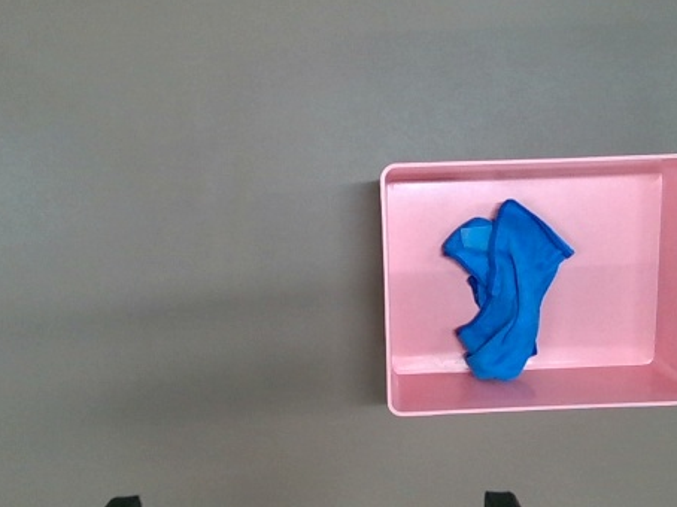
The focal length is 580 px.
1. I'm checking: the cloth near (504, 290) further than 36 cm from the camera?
Yes
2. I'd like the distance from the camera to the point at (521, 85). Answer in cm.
The point at (521, 85) sits about 61.3 cm away.
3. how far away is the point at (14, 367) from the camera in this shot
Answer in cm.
66.0 cm.
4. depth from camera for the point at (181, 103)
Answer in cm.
About 62.6 cm.
